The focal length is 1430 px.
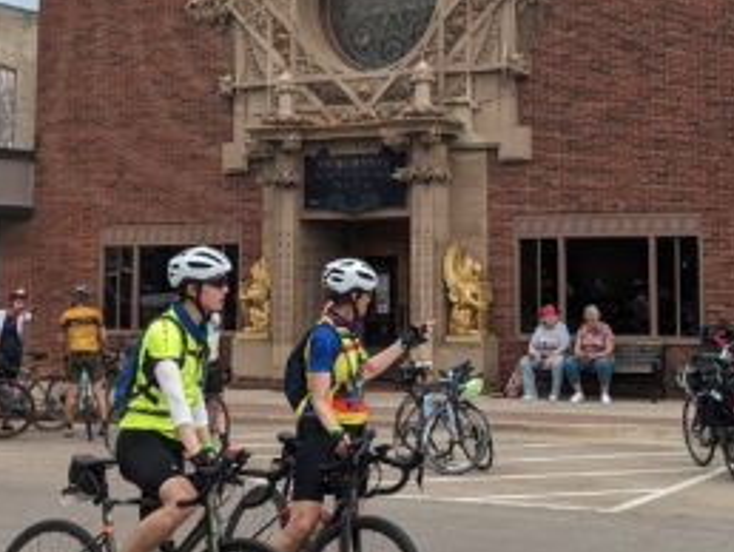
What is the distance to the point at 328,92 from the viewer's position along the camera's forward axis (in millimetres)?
22413

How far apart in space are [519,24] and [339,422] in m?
14.7

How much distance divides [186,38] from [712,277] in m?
10.0

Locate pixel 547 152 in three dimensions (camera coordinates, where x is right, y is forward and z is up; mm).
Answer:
(2612, 20483, 1786)

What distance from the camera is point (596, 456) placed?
14693 millimetres

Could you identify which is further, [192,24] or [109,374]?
[192,24]

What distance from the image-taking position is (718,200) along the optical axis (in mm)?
19194

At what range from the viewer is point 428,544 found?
377 inches

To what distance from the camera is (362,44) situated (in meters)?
22.8

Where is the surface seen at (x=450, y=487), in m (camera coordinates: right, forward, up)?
(0.73, 12.51, -1.82)

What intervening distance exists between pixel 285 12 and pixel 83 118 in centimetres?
461

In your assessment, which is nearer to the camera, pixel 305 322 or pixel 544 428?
pixel 544 428

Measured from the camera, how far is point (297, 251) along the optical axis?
887 inches

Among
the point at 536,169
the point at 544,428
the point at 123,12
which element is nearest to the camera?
the point at 544,428

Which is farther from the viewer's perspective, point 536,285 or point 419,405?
point 536,285

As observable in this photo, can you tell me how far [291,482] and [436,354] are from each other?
14.1m

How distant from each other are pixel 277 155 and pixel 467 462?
9784 millimetres

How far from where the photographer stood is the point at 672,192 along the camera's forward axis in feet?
64.0

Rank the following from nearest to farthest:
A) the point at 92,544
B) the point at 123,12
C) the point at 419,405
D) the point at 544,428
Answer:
1. the point at 92,544
2. the point at 419,405
3. the point at 544,428
4. the point at 123,12

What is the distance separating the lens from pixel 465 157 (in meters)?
21.2

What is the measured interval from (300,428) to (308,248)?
52.7 feet

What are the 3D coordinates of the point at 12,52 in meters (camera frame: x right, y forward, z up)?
(-10.00, 41.29, 6.37)

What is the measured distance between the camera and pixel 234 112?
77.1 feet
